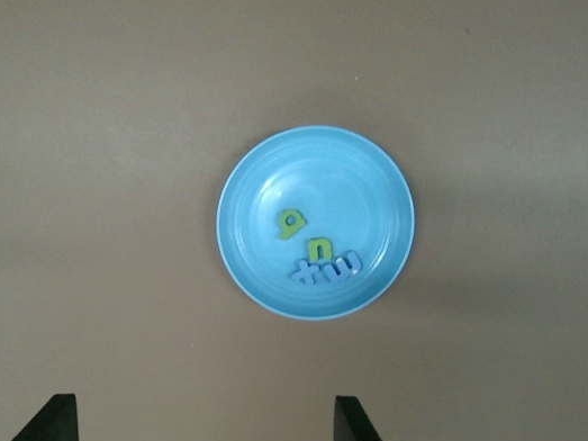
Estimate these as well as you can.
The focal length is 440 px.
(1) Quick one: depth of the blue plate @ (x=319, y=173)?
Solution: 0.451 metres
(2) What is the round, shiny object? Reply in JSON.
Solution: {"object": "plate"}
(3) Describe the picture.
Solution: A blue plate holding a few green and blue toy letters sits on a plain brownish surface, with two dark gripper fingertips at the bottom edge.
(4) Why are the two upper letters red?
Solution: They're green, not red.
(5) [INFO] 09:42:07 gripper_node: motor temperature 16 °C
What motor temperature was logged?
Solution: The logged motor temperature was 16 °C.
